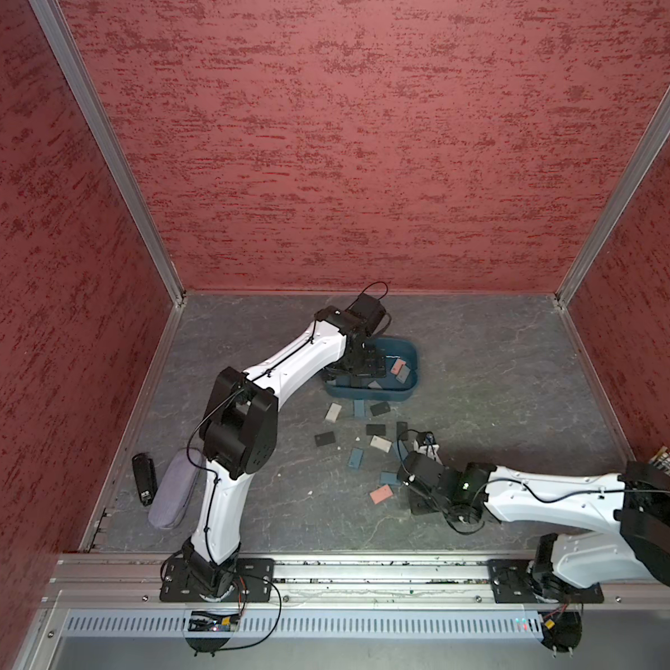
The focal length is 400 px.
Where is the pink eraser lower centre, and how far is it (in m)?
(382, 493), 0.856 m
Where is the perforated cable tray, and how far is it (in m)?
(453, 625), 0.717 m
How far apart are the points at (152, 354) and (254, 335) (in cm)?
29.5
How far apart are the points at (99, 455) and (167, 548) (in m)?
0.28
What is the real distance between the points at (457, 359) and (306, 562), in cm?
61.0
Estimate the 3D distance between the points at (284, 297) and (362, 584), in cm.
77.9
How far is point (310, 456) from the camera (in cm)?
91.2
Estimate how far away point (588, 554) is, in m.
0.57
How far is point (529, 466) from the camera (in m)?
0.91
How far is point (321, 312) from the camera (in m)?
0.69
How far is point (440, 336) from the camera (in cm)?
113.8
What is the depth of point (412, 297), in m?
1.24
